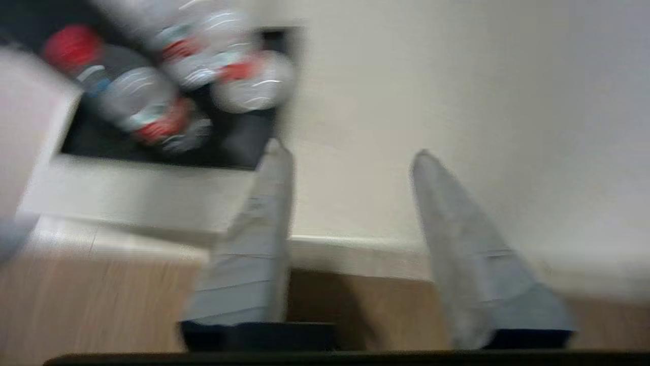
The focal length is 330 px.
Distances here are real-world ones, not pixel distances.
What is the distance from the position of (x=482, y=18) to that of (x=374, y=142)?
263mm

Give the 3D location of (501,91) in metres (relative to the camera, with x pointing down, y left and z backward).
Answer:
(-0.133, -0.252, -0.467)

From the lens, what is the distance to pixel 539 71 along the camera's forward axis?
0.47 meters

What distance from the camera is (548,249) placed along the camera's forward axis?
1.302 ft

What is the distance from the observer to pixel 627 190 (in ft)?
1.31

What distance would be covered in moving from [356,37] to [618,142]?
389mm

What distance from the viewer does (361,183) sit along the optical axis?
1.501 feet

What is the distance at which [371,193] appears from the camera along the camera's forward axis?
0.45m

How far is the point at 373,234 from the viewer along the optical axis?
0.44 meters

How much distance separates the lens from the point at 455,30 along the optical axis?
503 millimetres

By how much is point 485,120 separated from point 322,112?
0.23 meters

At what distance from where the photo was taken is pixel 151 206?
18.25 inches

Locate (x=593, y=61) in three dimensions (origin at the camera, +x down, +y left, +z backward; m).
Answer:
(-0.175, -0.381, -0.461)

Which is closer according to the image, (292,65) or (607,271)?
(607,271)

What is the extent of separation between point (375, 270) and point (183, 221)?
10.84 inches

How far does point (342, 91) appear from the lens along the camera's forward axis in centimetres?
49.9

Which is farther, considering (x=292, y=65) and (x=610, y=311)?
(x=292, y=65)

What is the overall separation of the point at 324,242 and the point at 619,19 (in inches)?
21.23

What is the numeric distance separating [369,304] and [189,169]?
0.32 metres

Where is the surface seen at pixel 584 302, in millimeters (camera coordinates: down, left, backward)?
(142, -309, -387)
